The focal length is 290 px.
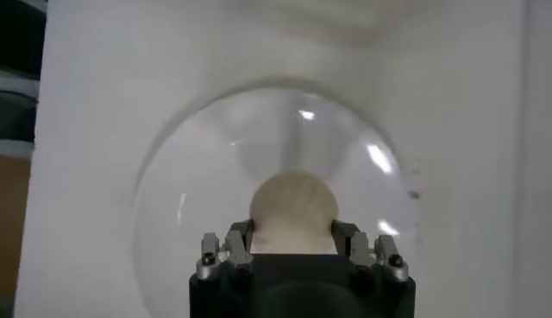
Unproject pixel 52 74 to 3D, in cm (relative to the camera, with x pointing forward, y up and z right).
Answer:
(30.6, 9.4, -24.5)

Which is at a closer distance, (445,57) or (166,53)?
(166,53)

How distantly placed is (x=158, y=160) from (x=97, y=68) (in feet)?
0.414

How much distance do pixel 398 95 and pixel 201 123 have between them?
0.805ft

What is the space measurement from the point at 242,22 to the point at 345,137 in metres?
0.181

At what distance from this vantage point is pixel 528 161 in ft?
1.244

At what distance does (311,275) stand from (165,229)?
0.213m

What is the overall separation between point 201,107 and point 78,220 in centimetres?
18.0

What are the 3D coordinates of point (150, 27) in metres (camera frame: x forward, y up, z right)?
(0.321, 0.153, -0.146)

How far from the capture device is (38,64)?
72.3 centimetres

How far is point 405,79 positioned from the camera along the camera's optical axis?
0.365 m

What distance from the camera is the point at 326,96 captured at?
0.348 metres

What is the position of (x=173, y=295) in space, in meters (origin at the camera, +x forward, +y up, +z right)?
(0.312, -0.146, -0.116)

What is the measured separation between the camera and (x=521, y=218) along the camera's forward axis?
0.379m

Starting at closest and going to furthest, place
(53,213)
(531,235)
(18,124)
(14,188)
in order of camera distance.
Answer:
(53,213)
(531,235)
(18,124)
(14,188)

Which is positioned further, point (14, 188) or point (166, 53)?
point (14, 188)

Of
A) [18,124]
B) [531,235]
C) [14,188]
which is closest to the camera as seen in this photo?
[531,235]

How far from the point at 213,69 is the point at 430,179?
0.303 metres

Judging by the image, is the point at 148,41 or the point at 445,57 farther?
the point at 445,57

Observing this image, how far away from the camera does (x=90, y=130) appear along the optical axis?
1.016 feet

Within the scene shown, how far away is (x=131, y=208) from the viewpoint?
0.314 metres

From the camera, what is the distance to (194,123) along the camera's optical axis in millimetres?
304

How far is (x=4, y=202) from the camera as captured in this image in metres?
0.943
